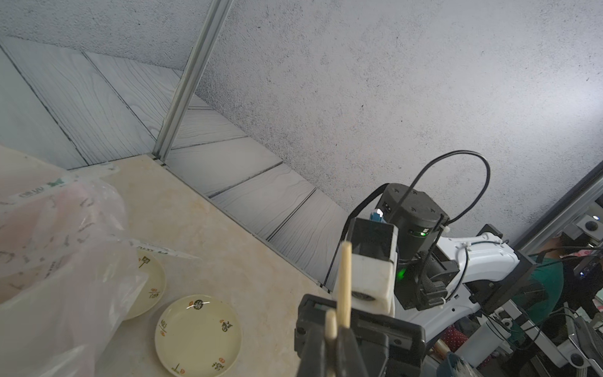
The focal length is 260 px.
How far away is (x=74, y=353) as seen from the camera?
218 millimetres

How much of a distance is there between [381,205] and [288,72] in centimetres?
56.6

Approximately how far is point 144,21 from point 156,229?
0.413 metres

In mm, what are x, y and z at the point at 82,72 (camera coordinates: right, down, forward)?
(-406, -204, 519)

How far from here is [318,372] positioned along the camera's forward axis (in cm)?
7.0

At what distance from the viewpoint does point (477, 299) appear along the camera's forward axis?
410mm

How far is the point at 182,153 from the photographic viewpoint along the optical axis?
33.57 inches

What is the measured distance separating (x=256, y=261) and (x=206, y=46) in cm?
55.5

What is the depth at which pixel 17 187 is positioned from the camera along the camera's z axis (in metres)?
0.265

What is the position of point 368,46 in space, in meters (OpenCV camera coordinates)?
(0.171, -0.331, 0.629)

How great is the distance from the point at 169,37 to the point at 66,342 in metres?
0.620

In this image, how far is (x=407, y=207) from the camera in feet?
0.727

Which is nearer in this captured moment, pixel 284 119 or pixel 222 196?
pixel 284 119

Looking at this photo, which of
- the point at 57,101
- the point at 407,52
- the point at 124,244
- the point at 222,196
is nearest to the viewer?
the point at 124,244

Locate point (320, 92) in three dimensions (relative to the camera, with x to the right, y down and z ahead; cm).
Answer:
(5.4, -24.0, 69.3)

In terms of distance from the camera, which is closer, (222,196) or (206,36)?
(206,36)

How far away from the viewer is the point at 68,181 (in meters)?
0.274

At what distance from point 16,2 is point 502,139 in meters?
0.929

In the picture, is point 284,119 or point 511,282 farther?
point 284,119

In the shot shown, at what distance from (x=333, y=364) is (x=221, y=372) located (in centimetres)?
47.1

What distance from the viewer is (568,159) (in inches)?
22.87

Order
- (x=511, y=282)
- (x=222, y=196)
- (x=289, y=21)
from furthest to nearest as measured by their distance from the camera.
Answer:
(x=222, y=196) → (x=289, y=21) → (x=511, y=282)

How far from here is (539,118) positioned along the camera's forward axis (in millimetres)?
574
